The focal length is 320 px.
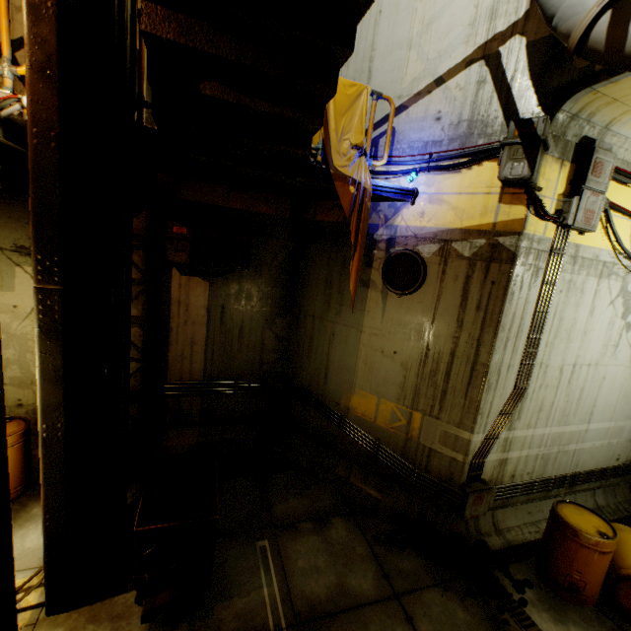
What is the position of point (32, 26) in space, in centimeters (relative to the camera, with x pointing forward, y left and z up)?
(265, 238, 243)

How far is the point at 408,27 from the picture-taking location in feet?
17.7

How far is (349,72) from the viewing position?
20.0ft

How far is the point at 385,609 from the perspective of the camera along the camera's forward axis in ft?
14.3

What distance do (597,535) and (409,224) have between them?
5.54 m

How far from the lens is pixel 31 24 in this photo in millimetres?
2648

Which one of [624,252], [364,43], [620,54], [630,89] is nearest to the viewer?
[620,54]

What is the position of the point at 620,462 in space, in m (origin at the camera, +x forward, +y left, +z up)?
(7.08, -6.85, -3.31)

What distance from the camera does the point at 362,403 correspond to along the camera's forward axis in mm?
6496

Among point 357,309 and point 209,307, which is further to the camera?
point 209,307

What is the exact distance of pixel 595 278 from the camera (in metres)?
5.43

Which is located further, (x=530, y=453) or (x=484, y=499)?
(x=530, y=453)

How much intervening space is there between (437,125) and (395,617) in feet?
24.2

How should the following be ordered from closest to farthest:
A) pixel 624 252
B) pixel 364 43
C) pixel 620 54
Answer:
1. pixel 620 54
2. pixel 624 252
3. pixel 364 43

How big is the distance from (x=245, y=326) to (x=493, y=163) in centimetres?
554

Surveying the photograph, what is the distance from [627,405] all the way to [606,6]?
7.14 m

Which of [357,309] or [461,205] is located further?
[357,309]

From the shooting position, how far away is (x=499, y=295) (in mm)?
4922

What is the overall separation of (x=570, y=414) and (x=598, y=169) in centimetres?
436

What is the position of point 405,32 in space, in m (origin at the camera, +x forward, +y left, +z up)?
(5.43, -1.55, 4.88)

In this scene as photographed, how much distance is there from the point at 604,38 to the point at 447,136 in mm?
2196

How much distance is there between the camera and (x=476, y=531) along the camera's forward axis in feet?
18.8

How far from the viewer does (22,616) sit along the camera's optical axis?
3.76 m
